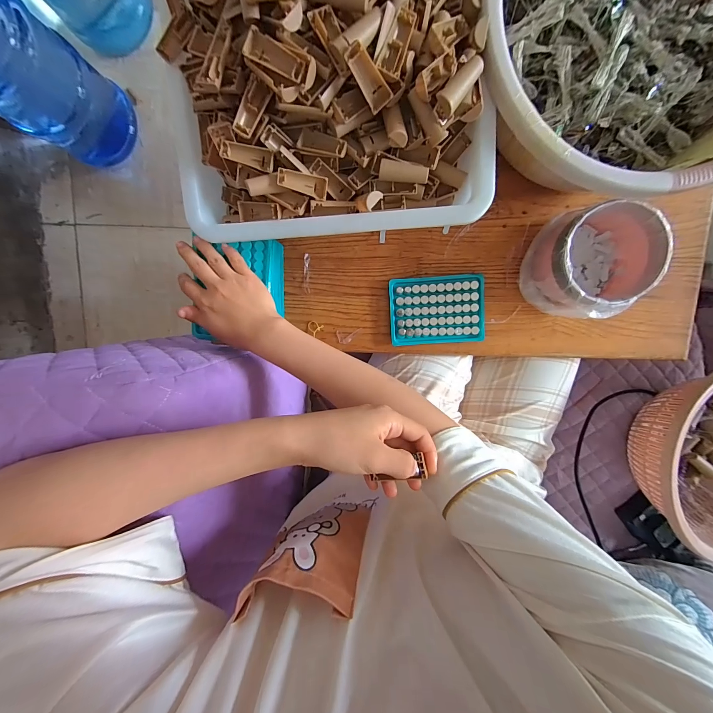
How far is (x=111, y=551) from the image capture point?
21.5cm

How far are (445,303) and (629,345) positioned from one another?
27.1 cm

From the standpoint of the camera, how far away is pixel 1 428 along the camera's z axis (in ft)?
0.765

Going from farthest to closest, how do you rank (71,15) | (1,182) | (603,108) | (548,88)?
1. (1,182)
2. (71,15)
3. (548,88)
4. (603,108)

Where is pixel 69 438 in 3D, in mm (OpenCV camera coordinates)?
(-226, 64, 238)

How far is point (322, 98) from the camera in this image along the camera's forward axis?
266mm

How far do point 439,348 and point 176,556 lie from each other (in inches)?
14.96

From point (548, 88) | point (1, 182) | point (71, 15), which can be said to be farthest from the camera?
point (1, 182)

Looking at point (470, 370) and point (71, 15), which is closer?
point (470, 370)

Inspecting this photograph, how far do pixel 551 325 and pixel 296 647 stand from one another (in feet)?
1.530

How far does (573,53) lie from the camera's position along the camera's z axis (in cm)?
31.5

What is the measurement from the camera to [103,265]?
3.201 feet

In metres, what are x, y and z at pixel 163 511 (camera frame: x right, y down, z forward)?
(-0.164, 0.132, 0.257)

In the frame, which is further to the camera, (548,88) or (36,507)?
(548,88)

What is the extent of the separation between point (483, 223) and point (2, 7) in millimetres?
976

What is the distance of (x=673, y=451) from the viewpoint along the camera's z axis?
1.298 ft

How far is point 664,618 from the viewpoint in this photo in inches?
6.50

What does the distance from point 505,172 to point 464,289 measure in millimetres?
164

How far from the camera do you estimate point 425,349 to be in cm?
44.7

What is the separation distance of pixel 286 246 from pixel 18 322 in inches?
45.89

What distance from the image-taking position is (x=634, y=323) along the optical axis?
0.427 metres

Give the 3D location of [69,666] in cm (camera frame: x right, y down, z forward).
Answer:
(-15.8, 17.1, 16.6)

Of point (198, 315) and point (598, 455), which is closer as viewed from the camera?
point (198, 315)
